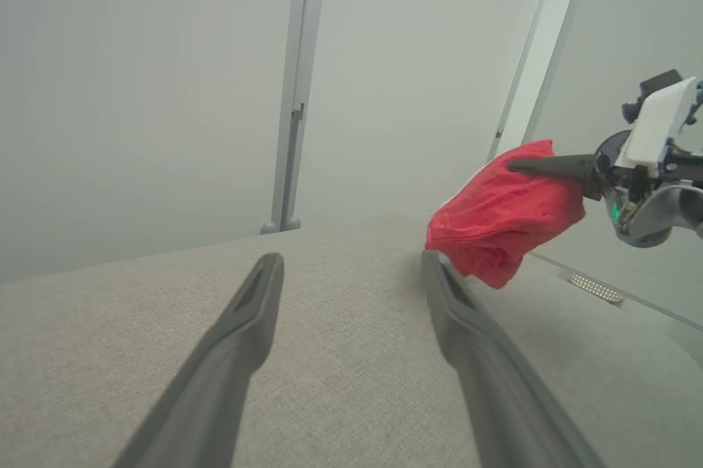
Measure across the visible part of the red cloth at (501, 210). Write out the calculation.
Physical size ~ 8.9 cm
Edges: (473, 177), (534, 247)
Apparent size = sqrt((534 - 473)**2 + (247 - 177)**2) = 93 px
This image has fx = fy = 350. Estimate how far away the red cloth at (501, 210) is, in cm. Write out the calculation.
Depth = focal length * physical size / apparent size = 350 * 8.9 / 93 = 33.5 cm
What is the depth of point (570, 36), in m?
1.116
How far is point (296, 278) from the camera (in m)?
0.343
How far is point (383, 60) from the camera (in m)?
0.828
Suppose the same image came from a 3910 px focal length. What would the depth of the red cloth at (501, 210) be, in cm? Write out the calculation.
Depth = focal length * physical size / apparent size = 3910 * 8.9 / 93 = 374.2 cm
